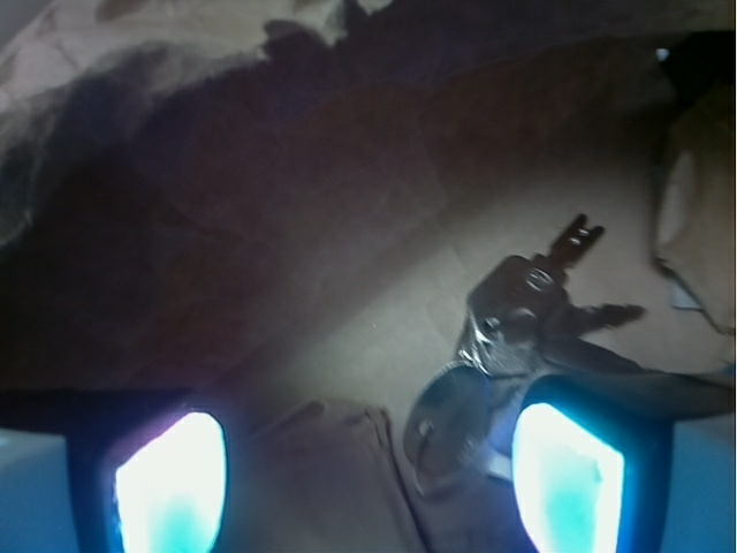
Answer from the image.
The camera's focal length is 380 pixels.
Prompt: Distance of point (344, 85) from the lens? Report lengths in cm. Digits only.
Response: 8.3

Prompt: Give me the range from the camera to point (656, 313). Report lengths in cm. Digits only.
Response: 10.1

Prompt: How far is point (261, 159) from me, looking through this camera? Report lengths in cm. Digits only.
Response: 8.8

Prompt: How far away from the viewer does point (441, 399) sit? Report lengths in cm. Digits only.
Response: 10.8

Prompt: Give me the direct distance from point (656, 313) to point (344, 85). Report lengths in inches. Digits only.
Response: 4.1

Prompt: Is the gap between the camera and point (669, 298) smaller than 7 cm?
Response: No

